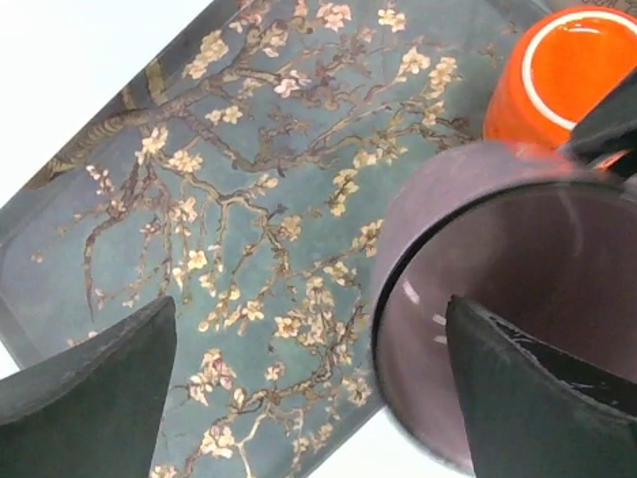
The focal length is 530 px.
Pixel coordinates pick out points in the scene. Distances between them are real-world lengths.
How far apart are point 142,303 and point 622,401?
363 mm

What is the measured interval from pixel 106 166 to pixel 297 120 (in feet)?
0.52

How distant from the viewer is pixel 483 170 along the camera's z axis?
0.14 m

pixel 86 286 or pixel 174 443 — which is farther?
pixel 86 286

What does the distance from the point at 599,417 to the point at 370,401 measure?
295 mm

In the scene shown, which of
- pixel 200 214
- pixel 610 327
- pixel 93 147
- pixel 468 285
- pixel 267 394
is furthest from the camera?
pixel 93 147

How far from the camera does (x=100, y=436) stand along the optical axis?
9.7 cm

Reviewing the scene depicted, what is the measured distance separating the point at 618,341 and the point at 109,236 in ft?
1.16

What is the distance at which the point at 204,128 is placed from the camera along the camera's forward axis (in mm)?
411

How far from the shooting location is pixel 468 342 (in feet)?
0.42

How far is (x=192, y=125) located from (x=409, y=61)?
0.17 meters

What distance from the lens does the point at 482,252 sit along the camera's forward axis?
19.9 cm

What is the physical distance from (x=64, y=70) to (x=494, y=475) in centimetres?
46.7

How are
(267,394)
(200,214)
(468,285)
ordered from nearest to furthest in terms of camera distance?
(468,285)
(267,394)
(200,214)

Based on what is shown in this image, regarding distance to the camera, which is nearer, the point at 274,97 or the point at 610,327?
the point at 610,327

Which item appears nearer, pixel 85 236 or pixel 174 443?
pixel 174 443

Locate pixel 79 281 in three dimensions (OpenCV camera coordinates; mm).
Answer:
(-184, 33, 408)

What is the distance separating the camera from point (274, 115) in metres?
0.40

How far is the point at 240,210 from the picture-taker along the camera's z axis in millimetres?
392

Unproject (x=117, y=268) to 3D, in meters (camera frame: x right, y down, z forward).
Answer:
(-0.153, 0.023, 0.403)

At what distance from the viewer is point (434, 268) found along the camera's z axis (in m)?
0.20

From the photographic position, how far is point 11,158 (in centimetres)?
44.5

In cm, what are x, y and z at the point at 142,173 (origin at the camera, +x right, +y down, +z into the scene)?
(-13.7, -5.1, 41.3)
